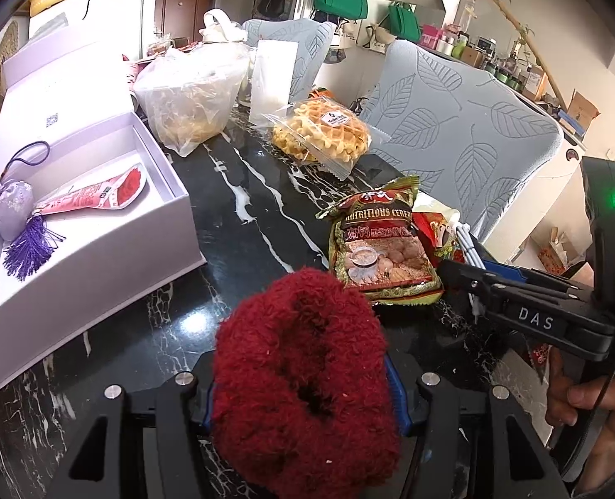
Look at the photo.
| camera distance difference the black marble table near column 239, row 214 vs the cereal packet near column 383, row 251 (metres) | 0.041 |
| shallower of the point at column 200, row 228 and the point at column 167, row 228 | point at column 167, row 228 |
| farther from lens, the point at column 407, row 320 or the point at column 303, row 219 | point at column 303, row 219 |
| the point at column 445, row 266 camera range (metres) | 0.170 |
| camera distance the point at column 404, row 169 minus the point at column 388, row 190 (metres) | 0.333 |
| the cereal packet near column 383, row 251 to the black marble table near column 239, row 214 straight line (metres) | 0.117 |
